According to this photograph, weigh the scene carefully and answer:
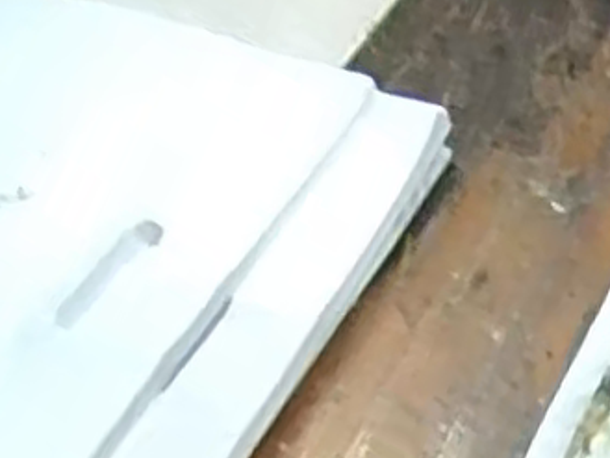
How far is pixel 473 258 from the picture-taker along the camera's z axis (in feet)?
2.113

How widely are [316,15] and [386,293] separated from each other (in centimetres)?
25.0

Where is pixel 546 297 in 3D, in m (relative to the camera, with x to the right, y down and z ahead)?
(0.124, 0.036, 0.615)

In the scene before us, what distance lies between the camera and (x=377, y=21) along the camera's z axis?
0.808m

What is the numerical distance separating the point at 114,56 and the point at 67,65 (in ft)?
0.091

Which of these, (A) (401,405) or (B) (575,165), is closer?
(A) (401,405)

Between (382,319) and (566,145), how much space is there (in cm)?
16.3

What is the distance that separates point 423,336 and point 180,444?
0.436 feet

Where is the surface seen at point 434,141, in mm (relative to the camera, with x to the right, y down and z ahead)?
(71, -48, 659)

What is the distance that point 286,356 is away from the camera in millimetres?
586

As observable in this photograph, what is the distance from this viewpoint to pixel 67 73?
688mm

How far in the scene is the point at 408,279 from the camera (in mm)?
640

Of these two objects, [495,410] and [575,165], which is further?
[575,165]

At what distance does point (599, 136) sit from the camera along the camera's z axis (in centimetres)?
69.0

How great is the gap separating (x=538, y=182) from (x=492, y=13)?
6.55 inches

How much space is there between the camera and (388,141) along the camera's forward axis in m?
0.652

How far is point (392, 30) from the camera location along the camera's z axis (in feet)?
2.620

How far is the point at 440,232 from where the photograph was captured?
0.663 meters

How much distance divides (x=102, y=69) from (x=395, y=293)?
0.213 m

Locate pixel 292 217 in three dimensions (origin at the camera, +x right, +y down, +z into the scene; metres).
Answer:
(-0.006, -0.006, 0.631)
